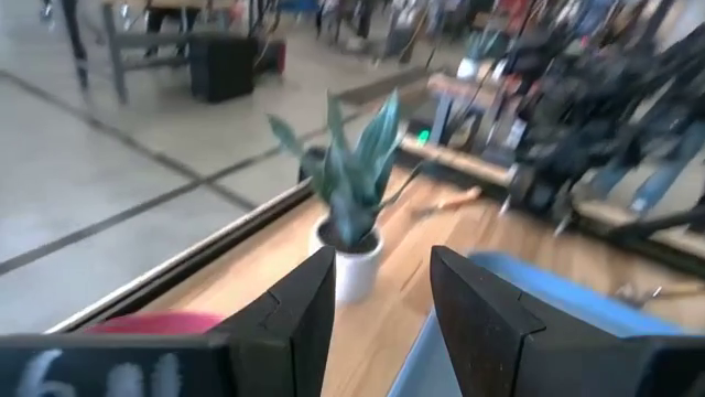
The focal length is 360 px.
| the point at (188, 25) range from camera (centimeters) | 337.6 |
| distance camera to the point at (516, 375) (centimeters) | 6.2 |
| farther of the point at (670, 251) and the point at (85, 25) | point at (85, 25) |
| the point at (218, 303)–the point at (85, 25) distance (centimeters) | 405.7 |
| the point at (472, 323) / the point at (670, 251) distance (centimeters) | 80.2 |
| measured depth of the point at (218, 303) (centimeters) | 42.8 |
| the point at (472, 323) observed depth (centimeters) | 7.8 |
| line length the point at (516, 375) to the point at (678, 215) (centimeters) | 75.9 |
